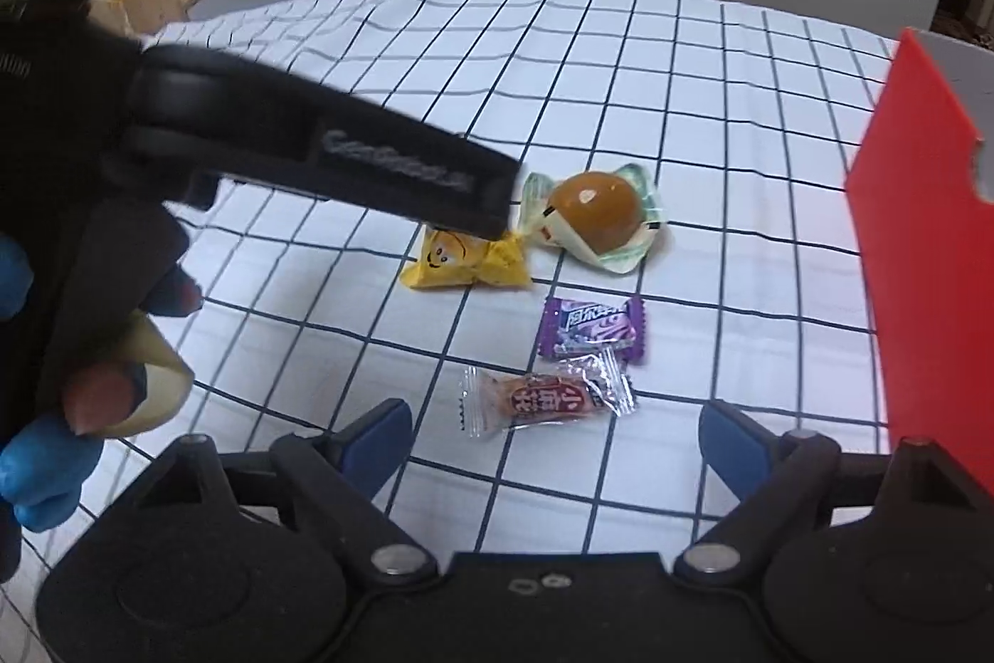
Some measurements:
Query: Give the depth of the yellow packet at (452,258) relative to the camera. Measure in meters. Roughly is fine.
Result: 0.22 m
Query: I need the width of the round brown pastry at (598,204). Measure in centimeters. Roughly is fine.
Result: 4 cm
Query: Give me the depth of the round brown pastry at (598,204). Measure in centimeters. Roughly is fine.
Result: 23 cm
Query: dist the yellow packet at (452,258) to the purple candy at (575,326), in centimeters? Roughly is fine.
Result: 6 cm
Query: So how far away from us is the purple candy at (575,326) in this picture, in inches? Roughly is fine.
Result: 9 in
